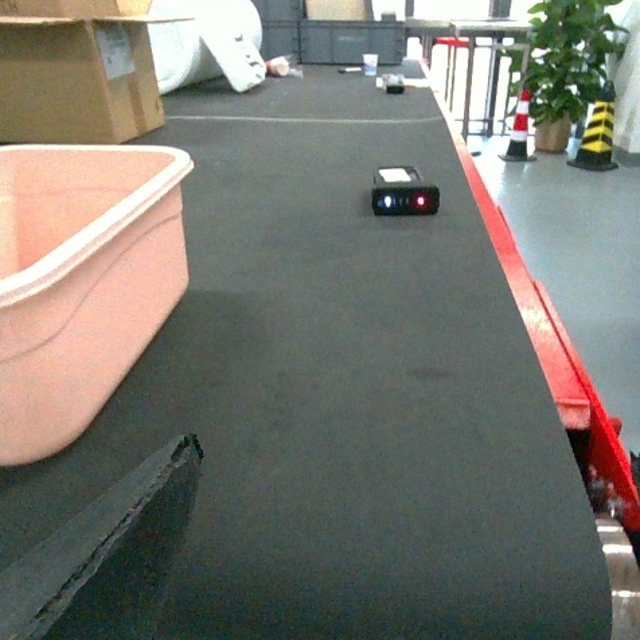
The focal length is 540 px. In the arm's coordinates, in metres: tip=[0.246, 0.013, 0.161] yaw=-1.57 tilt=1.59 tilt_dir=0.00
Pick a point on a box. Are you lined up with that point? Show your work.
Box: at (32, 289)
Spot straight below the gripper: below the image
Error right in the image: about -0.190 m
Error up in the image: about 0.179 m
Image right, in the arm's axes = (cos(yaw), sin(yaw)) = (cos(-1.57), sin(-1.57)) = (0.001, -1.000)
Image up, in the arm's axes = (-sin(yaw), cos(yaw)) = (1.000, 0.001)
Move = error right * image right + error up * image up = -0.190 * (0.001, -1.000) + 0.179 * (1.000, 0.001) = (0.179, 0.190) m
Target = tip + move = (0.246, 0.013) + (0.179, 0.190) = (0.425, 0.203) m
Length of the move = sqrt(0.179^2 + 0.190^2) = 0.261 m
Lined up (within 0.02 m)? 0.261 >= 0.02, so no
